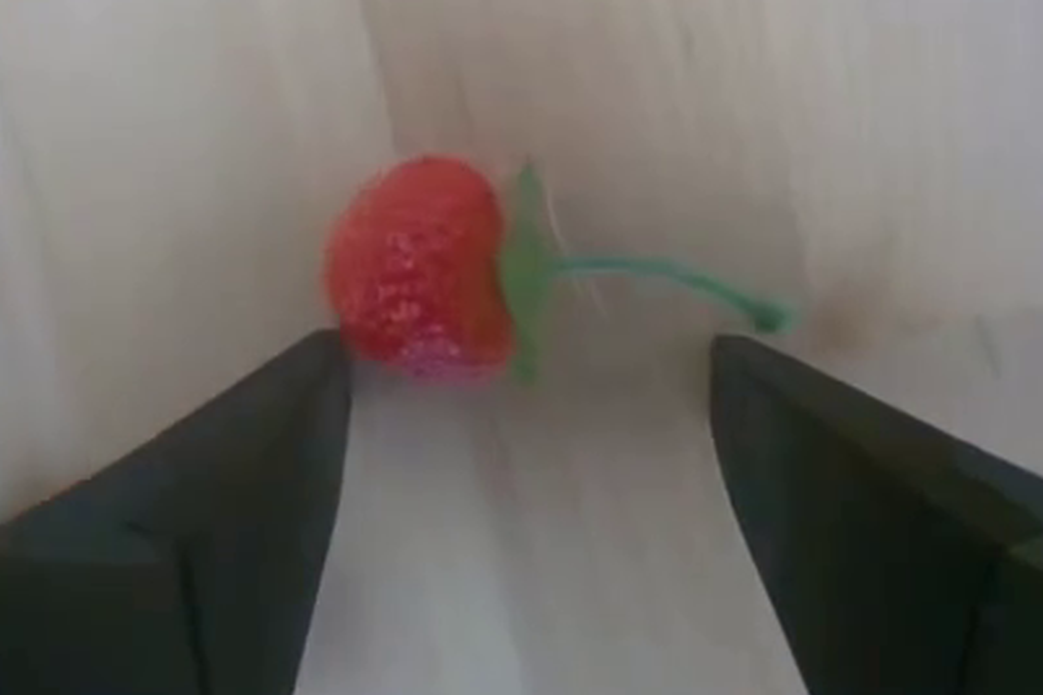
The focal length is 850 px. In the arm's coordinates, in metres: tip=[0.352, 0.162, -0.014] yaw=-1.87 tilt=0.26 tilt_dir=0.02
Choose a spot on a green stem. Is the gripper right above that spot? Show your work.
Green stem: at (662, 270)
Going straight down, the gripper lands at: (548, 386)
Offset right in the picture ~ 0.014 m
Offset up in the picture ~ 0.015 m
Picture right, in the arm's axes = (cos(yaw), sin(yaw)) = (cos(-1.87), sin(-1.87)) = (-0.295, -0.956)
Picture up, in the arm's axes = (-sin(yaw), cos(yaw)) = (0.956, -0.295)
Move = offset right * picture right + offset up * picture up = 0.014 * (-0.295, -0.956) + 0.015 * (0.956, -0.295) = (0.010, -0.018) m
Target = tip + move = (0.352, 0.162) + (0.010, -0.018) = (0.362, 0.144) m
Distance to move = sqrt(0.010**2 + (-0.018)**2) = 0.021 m
Lined up (within 0.02 m)? 0.021 >= 0.02, so no
